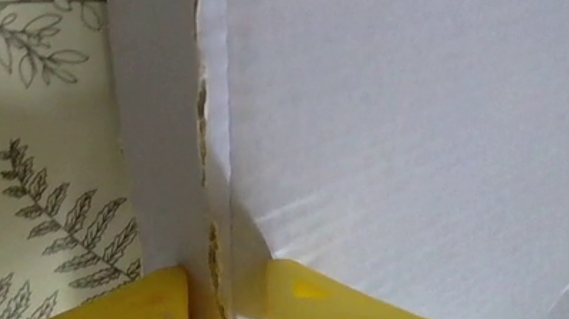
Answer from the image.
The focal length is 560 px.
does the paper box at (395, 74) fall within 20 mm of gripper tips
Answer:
nope
